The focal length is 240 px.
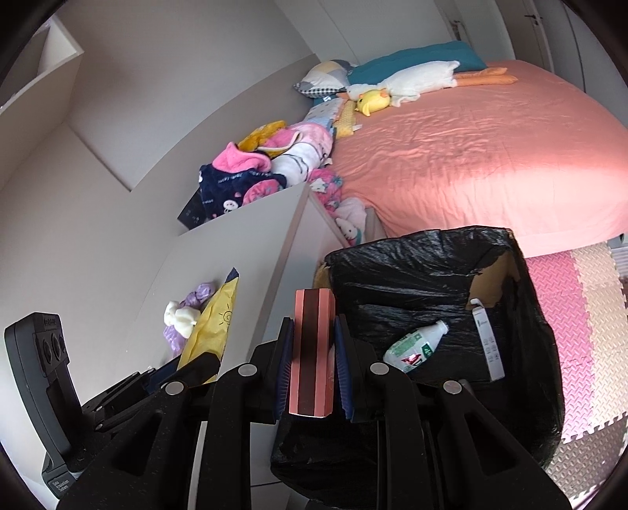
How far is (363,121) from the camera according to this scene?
3.767 ft

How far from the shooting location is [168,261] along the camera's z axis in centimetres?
59.4

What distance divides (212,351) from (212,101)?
3.509 ft

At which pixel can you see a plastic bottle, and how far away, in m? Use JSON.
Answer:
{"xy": [416, 345], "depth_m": 0.399}

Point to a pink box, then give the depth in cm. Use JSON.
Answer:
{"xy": [313, 353], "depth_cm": 10.9}

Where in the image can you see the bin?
(522, 353)

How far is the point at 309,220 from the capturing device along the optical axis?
1.347 feet

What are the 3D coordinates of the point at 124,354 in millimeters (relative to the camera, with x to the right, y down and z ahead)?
(-496, 238, 453)

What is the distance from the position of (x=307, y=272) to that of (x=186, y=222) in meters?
0.537

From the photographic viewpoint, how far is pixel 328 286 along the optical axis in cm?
42.1

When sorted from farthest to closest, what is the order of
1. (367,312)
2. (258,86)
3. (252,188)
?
(258,86) > (252,188) > (367,312)

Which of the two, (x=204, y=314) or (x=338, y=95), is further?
(x=338, y=95)

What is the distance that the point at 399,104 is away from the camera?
3.516 ft

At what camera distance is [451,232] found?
0.300 m

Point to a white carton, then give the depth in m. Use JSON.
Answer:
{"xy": [489, 341], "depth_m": 0.328}

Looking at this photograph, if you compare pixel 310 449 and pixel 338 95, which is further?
pixel 338 95

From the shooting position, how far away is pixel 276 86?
1.228 m

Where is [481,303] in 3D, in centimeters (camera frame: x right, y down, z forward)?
(32.0, 7.6, 37.7)

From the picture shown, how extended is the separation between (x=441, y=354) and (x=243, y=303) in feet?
1.202

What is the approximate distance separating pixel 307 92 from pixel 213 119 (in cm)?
98.1

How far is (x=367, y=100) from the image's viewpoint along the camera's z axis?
1.120 m
